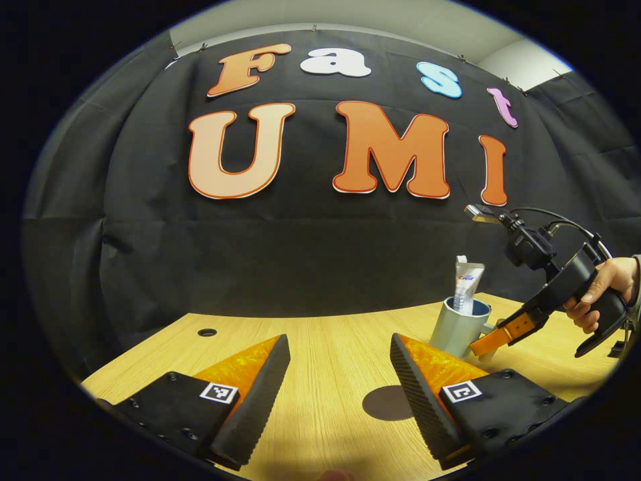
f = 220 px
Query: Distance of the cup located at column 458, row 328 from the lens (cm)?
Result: About 26.8 centimetres from the camera.
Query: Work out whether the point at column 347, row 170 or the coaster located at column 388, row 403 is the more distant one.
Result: The point at column 347, row 170 is more distant.
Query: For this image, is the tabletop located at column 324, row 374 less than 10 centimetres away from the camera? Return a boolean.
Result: False
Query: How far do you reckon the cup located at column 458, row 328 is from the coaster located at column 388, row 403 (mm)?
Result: I'd say 177 millimetres.
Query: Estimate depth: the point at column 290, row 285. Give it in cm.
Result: About 57.0 centimetres.
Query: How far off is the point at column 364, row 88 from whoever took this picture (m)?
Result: The depth is 0.480 metres.
